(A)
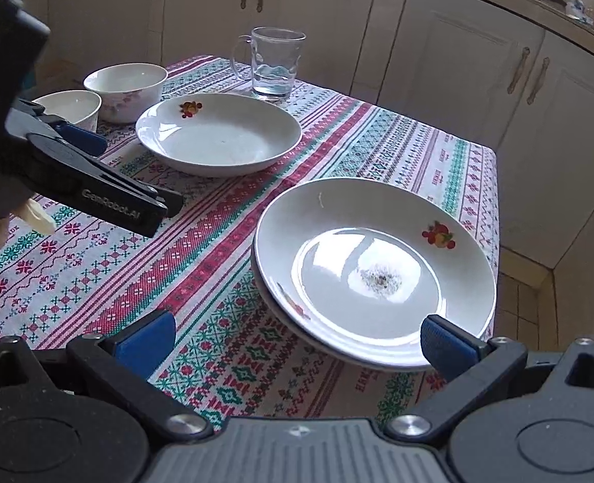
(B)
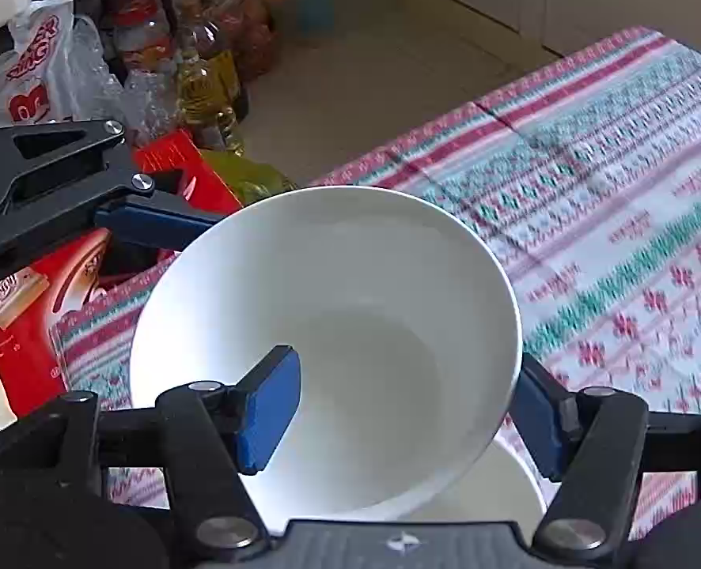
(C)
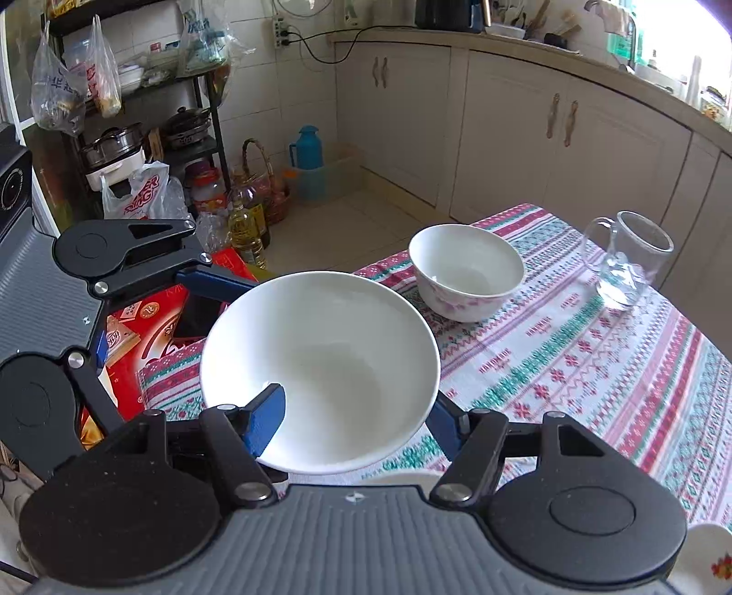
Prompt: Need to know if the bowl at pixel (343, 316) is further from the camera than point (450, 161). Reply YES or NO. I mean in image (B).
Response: NO.

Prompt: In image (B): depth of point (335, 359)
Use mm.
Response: Approximately 177mm.

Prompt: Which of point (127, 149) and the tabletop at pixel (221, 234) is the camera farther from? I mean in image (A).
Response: Point (127, 149), I'd say.

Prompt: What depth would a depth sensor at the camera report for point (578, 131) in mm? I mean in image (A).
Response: Estimated at 809mm.

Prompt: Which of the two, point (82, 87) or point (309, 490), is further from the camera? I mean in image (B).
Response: Point (82, 87) is the farther one.

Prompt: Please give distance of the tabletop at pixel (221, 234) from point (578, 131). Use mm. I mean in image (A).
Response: The distance is about 1017mm.

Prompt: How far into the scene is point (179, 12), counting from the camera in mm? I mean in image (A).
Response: Approximately 1125mm.

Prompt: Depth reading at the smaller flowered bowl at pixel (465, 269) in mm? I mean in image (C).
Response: Close to 342mm.

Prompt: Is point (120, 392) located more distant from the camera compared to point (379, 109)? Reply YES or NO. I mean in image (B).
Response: NO.

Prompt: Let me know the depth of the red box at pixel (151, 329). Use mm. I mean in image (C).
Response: It's about 499mm away.

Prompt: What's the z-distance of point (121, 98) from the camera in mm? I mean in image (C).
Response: Maybe 786mm.

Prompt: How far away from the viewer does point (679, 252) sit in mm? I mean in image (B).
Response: About 333mm from the camera.

